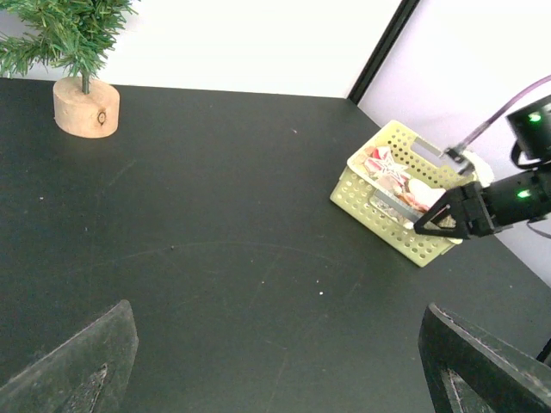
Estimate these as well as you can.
Distance of pixel (454, 175) from the lens (m)? Digits only. 0.655
Could you figure out which of pixel (438, 274) and pixel (482, 344) is farther away? pixel (438, 274)
What is the Euclidean distance between pixel (438, 274) and pixel (179, 43) (m)? Digits only. 0.618
Estimate depth: pixel (309, 23). (Unit: m) Digits only. 0.743
How far does the camera sit from pixel (108, 398) (m)? Digits only. 0.081
distance camera pixel (10, 292)
(Unit: m) Digits only. 0.303
Give me the direct distance from pixel (108, 398) to pixel (309, 23). (Unit: m) Digits only. 0.813
